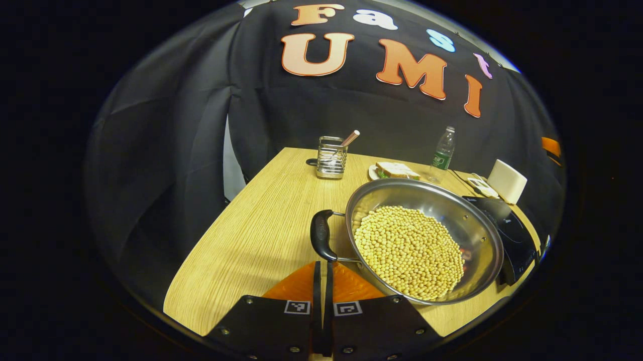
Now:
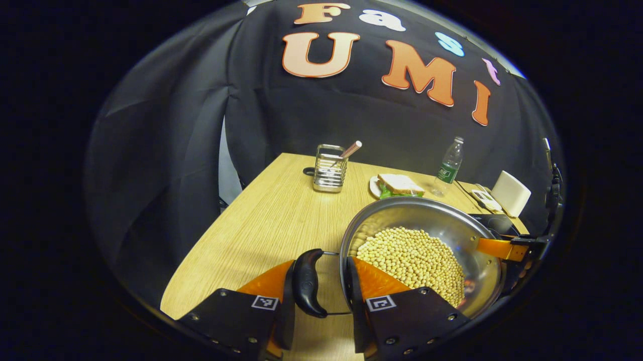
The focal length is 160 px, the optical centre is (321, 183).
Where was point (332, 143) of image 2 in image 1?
[332, 135]
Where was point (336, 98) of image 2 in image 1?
[334, 94]
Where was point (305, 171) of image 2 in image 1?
[308, 162]
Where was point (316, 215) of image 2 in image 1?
[321, 198]
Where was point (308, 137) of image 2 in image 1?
[309, 132]
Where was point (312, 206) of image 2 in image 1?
[317, 190]
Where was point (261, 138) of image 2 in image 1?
[264, 135]
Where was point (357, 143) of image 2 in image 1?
[356, 132]
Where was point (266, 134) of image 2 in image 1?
[268, 130]
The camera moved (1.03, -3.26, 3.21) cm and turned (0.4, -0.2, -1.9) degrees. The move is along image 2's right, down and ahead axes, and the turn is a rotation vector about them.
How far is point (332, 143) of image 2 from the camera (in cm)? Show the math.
In image 1: (332, 135)
Lens distortion: too large to triangulate
Depth ≈ 65.0 cm
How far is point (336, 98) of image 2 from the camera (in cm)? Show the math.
In image 1: (334, 94)
Lens distortion: too large to triangulate
Depth ≈ 53.9 cm
